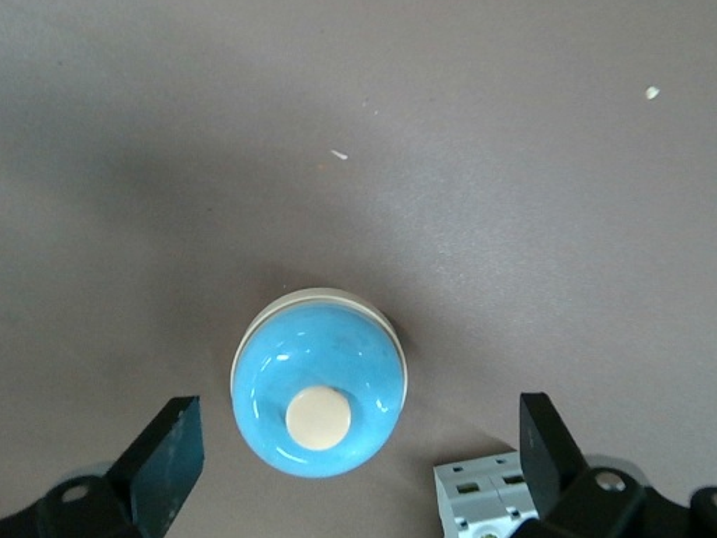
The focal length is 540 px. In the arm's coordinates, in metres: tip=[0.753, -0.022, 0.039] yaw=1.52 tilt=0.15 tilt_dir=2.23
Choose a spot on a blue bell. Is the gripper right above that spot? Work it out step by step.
Blue bell: pixel (319, 380)
Spot straight below the gripper: (359, 396)
Offset right in the image ≈ -0.012 m
Offset up in the image ≈ 0.006 m
Image right, in the arm's axes = (cos(yaw), sin(yaw)) = (cos(1.52), sin(1.52)) = (0.051, 0.999)
Image up, in the arm's axes = (-sin(yaw), cos(yaw)) = (-0.999, 0.051)
Move = offset right × image right + offset up × image up = -0.012 × (0.051, 0.999) + 0.006 × (-0.999, 0.051) = (-0.007, -0.012) m
Target = tip + move = (0.753, -0.022) + (-0.007, -0.012) = (0.746, -0.034) m
Distance to move = √((-0.007)² + (-0.012)²) = 0.014 m
Lined up (within 0.02 m)? 0.014 < 0.02, so yes
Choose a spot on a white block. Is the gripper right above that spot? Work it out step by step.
White block: pixel (484, 492)
Spot straight below the gripper: (359, 396)
Offset right in the image ≈ 0.044 m
Offset up in the image ≈ -0.040 m
Image right, in the arm's axes = (cos(yaw), sin(yaw)) = (cos(1.52), sin(1.52)) = (0.051, 0.999)
Image up, in the arm's axes = (-sin(yaw), cos(yaw)) = (-0.999, 0.051)
Move = offset right × image right + offset up × image up = 0.044 × (0.051, 0.999) + (-0.040) × (-0.999, 0.051) = (0.042, 0.042) m
Target = tip + move = (0.753, -0.022) + (0.042, 0.042) = (0.795, 0.020) m
Distance to move = √(0.042² + 0.042²) = 0.059 m
Lined up (within 0.02 m)? 0.059 ≥ 0.02, so no
